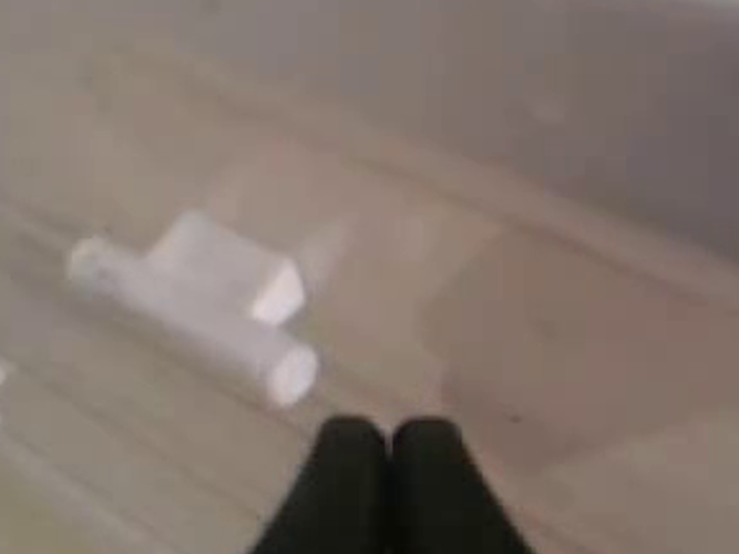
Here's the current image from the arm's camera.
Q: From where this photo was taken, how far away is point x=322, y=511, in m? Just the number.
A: 0.097
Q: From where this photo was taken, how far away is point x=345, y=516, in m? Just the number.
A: 0.096
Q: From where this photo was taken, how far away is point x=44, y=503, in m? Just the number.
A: 0.341
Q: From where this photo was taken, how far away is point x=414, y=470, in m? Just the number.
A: 0.104
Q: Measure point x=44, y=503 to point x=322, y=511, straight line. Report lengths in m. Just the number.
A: 0.260
